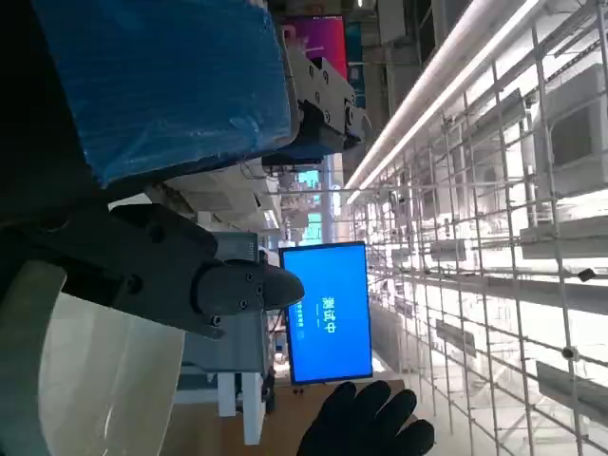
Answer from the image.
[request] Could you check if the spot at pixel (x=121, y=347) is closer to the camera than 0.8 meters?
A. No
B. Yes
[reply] B.
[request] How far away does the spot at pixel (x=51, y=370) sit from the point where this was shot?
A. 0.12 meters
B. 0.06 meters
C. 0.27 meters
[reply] C.
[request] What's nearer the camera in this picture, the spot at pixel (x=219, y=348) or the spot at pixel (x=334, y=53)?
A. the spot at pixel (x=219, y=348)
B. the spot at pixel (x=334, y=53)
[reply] A.
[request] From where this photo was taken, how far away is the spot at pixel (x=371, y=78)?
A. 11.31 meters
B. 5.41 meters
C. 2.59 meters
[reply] B.
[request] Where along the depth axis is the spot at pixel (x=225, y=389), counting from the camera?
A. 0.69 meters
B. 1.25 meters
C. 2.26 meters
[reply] B.
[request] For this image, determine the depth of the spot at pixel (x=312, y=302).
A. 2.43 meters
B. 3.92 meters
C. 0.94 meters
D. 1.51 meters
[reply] D.
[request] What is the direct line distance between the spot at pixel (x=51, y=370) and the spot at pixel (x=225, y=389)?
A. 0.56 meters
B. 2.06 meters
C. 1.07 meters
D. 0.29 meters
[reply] C.
